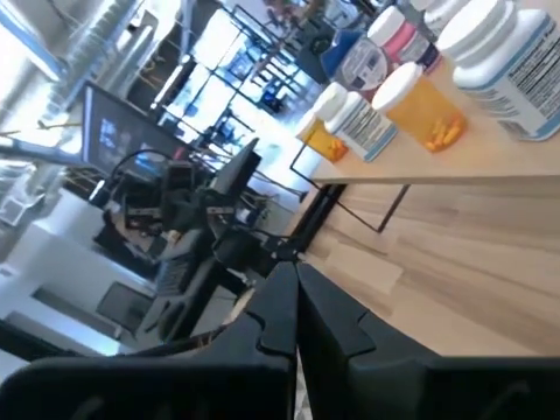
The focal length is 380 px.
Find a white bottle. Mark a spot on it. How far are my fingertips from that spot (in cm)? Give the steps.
Where the fingertips would meet: at (298, 277), depth ~ 10.9 cm
White bottle: at (356, 124), depth ~ 39.6 cm
Ahead = object depth - fingertip depth = 39.6 - 10.9 = 28.7 cm
Right of the fingertips ~ 8.8 cm
Down from the fingertips ~ -11.0 cm
Distance = sqrt(ahead**2 + right**2 + down**2) = sqrt(28.7**2 + 8.8**2 + (-11.0)**2) = 32.0 cm
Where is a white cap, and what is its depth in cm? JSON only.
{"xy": [398, 85], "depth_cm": 29.1}
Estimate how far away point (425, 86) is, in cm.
28.8
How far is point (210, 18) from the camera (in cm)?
445.7
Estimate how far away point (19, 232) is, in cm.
436.2
